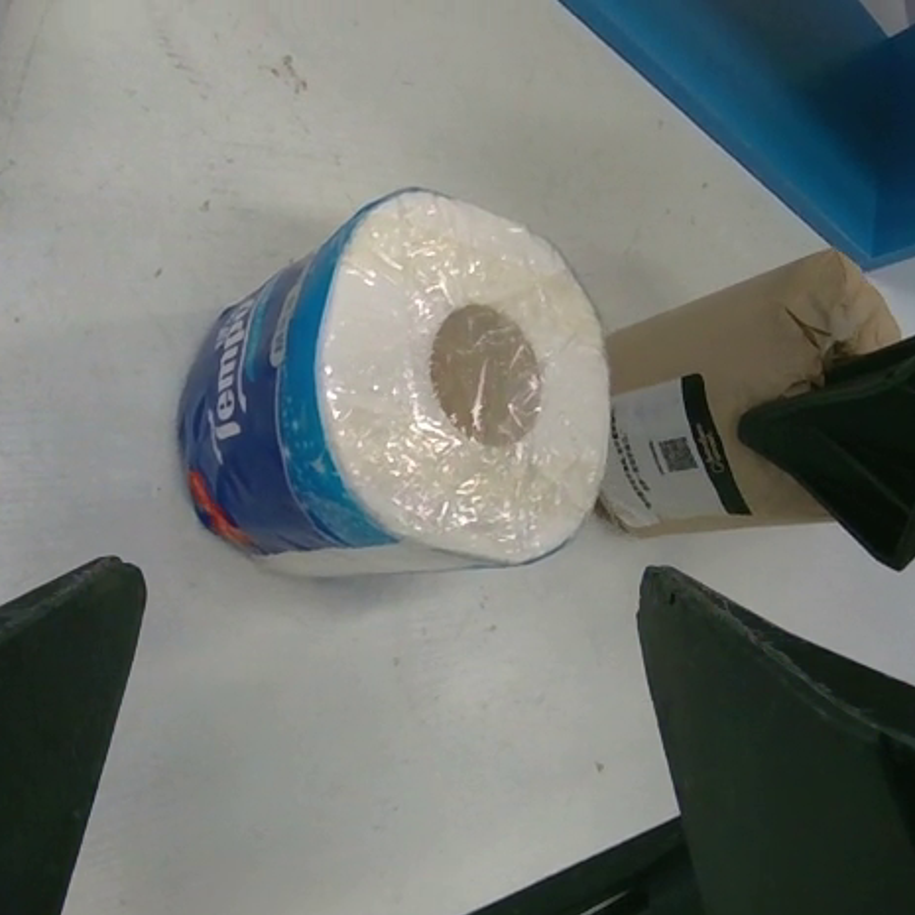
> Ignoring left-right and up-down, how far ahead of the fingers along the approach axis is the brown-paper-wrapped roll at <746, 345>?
0.164 metres
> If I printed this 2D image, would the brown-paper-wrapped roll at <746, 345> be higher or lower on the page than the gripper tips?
higher
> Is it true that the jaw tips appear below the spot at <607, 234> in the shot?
yes
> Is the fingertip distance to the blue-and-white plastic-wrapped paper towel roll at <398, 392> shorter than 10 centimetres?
yes
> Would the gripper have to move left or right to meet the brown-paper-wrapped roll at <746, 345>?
right
